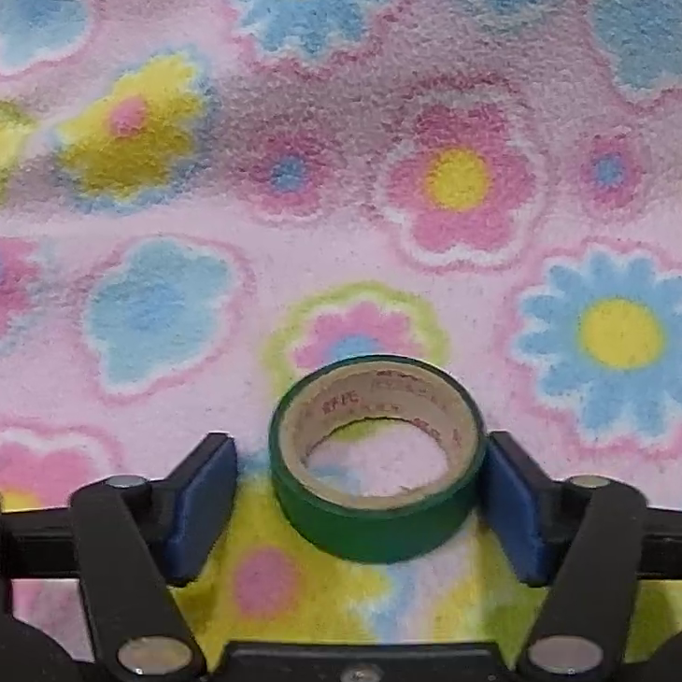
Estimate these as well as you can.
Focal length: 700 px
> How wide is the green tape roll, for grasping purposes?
Width-wise, the green tape roll comes in at 44 mm.
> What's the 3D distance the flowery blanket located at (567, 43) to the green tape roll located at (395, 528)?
The distance separating the flowery blanket located at (567, 43) and the green tape roll located at (395, 528) is roughly 175 mm.
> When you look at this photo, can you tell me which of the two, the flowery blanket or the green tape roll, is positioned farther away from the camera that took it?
Comparing the flowery blanket with the green tape roll, the object at greater depth is the flowery blanket.
